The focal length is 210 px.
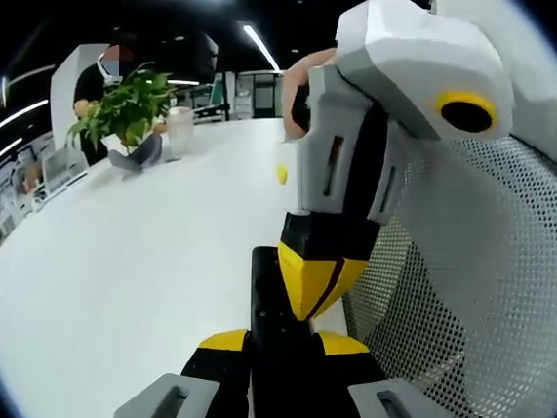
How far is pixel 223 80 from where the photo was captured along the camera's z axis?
1.52 metres

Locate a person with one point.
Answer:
(89, 80)

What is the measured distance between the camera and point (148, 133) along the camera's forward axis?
1.633ft

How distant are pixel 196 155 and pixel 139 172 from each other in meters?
0.17

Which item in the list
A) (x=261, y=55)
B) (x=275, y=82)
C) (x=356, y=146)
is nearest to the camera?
(x=356, y=146)

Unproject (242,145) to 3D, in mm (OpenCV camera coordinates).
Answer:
(-112, -200, 617)

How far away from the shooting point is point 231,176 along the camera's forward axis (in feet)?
1.24

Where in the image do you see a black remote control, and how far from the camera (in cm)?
[274,295], 12.5 cm

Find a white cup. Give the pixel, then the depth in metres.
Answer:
(179, 130), 0.494 metres

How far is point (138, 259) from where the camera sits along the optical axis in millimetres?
184

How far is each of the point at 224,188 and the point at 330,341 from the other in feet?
0.95

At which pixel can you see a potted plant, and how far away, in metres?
[129,109], 0.411 metres

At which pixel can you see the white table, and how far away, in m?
[129,270], 0.169 m

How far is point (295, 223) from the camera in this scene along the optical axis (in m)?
0.10

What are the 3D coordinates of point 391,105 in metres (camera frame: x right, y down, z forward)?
(0.053, -0.052, 0.080)

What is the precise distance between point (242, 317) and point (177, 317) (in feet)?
0.17

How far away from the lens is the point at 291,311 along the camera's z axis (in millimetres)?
114

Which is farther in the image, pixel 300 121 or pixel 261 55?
pixel 261 55

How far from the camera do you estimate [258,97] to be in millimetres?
5049

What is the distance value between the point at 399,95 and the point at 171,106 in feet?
2.07

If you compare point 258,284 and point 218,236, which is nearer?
point 258,284

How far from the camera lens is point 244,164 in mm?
437
